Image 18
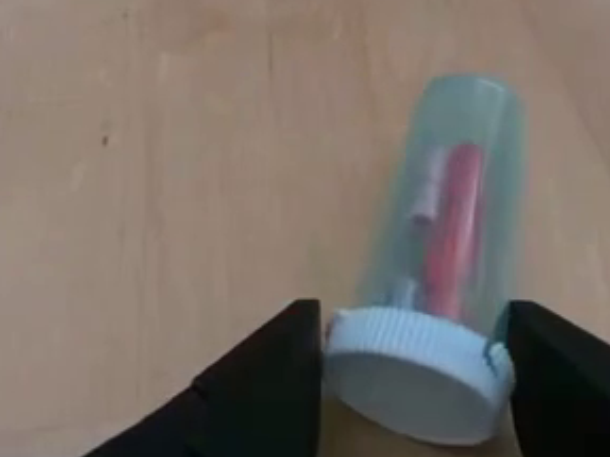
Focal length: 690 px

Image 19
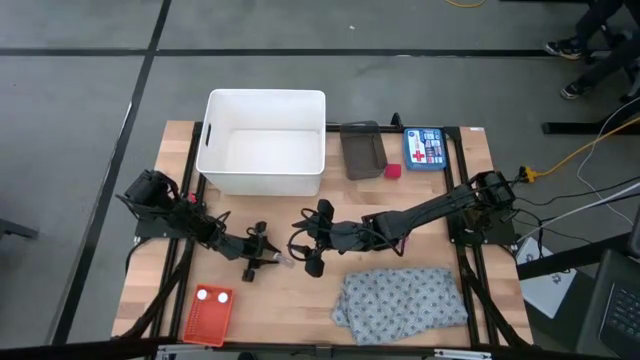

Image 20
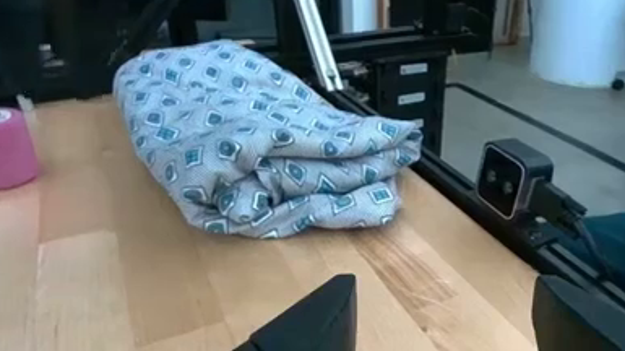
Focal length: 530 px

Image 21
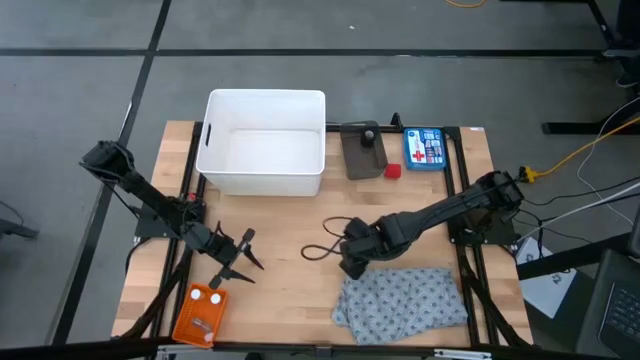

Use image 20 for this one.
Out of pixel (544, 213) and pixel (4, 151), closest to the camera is pixel (544, 213).
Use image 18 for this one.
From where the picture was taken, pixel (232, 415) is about 6.9cm away.
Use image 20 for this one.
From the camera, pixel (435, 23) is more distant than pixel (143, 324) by 47.1cm.
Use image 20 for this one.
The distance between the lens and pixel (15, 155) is 44.5cm.
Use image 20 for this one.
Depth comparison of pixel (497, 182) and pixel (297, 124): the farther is pixel (297, 124).
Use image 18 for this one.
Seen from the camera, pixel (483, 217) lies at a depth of 11.4cm.
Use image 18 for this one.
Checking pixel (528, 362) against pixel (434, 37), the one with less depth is pixel (528, 362).
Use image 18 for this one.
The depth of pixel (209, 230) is 13.5cm.
